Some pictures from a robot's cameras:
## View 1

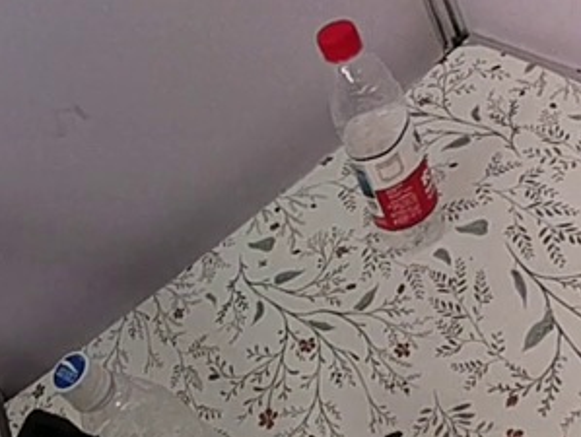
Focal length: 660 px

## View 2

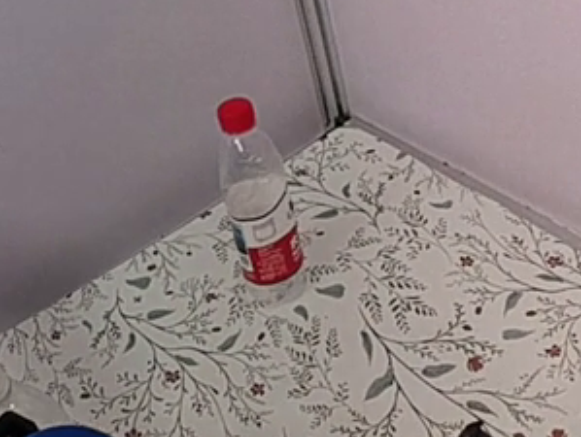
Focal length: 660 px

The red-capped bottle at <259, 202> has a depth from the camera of 0.61 metres.
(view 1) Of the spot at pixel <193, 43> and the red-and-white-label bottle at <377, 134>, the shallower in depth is the red-and-white-label bottle at <377, 134>.
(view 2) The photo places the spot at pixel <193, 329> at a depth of 0.69 metres.
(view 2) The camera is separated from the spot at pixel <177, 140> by 0.82 metres.
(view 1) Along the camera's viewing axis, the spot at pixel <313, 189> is 0.73 metres out.
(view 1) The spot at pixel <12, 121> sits 0.61 metres from the camera.
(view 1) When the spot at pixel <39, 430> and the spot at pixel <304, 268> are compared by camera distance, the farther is the spot at pixel <304, 268>.
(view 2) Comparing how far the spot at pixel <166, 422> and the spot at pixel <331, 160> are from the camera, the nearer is the spot at pixel <166, 422>.
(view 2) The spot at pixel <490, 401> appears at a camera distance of 0.55 metres.
